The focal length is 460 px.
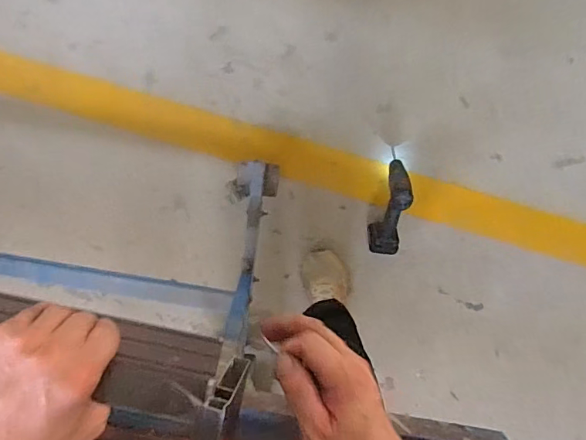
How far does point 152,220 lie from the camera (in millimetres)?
1278

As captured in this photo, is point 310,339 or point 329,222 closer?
point 310,339

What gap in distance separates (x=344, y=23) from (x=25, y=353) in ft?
3.814

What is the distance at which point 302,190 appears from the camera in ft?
3.993

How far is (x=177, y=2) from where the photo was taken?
1180mm

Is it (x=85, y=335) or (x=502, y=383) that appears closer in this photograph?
(x=85, y=335)

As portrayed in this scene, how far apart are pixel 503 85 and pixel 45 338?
1.322 meters

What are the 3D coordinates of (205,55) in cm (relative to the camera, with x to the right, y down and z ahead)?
(-23.3, -43.7, 121.1)

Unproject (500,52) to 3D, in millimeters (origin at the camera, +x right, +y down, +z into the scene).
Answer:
(551, -446, 1280)

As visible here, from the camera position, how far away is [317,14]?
1.212 meters

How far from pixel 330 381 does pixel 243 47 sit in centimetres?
105.0

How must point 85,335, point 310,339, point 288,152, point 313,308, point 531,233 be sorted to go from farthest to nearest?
point 531,233 > point 288,152 > point 313,308 > point 310,339 > point 85,335

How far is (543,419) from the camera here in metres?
1.376

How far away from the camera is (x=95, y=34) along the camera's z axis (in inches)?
46.66

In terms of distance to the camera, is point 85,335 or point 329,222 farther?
point 329,222

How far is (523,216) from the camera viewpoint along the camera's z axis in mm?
1413

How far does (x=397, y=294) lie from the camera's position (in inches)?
51.46

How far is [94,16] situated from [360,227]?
35.58 inches

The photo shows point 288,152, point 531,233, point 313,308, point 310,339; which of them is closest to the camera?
point 310,339

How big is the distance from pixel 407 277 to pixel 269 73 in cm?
67.1

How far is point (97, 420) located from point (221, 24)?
108.8 centimetres

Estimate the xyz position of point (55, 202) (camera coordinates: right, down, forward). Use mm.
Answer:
(-680, -51, 1271)

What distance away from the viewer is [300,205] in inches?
48.34
